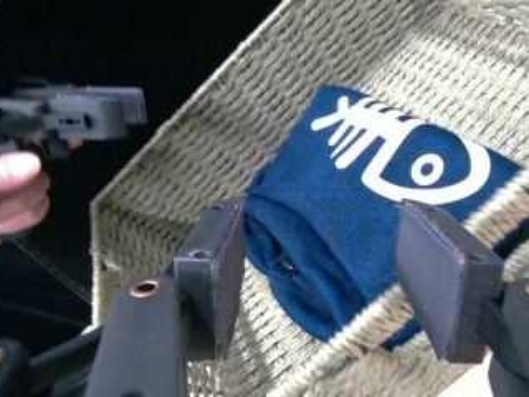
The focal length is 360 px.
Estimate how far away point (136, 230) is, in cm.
35.2
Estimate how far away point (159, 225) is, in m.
0.370
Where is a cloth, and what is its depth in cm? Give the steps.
Position in the image: (366, 189)
Opposite edges: (261, 272), (426, 124)
Apparent span = sqrt((426 - 261)^2 + (272 - 124)^2) = 222 px
Real span ≈ 15.6 cm
Depth = focal length * real span / apparent span = 360 * 15.6 / 222 = 25.3 cm
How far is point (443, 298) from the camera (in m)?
0.076
